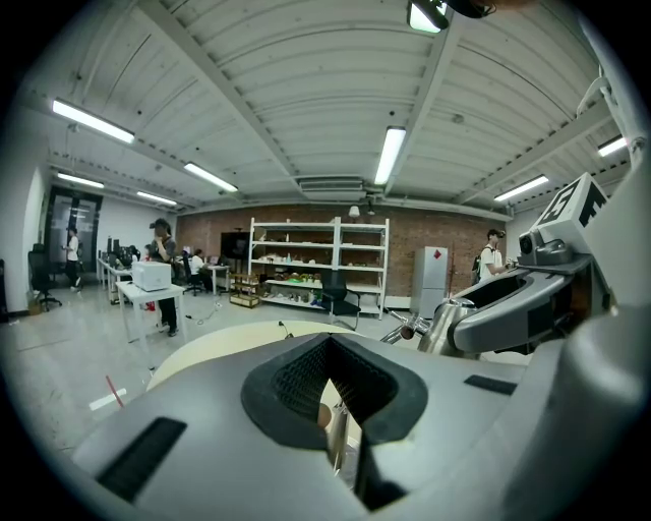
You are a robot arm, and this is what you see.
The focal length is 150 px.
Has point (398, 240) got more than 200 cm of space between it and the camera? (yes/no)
yes

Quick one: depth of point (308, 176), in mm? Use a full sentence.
Seen from the camera, point (308, 176) lies at a depth of 2536 mm.

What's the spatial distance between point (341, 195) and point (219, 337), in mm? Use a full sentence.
The real-world distance between point (341, 195) and point (219, 337) is approximately 3187 mm.

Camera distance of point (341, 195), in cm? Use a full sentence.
Looking through the camera, point (341, 195) is about 315.7 cm away.

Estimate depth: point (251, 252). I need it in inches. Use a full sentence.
The range from the camera to point (251, 252) is 133.5 in.

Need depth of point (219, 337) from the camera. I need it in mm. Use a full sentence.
The distance from the camera to point (219, 337) is 628 mm.

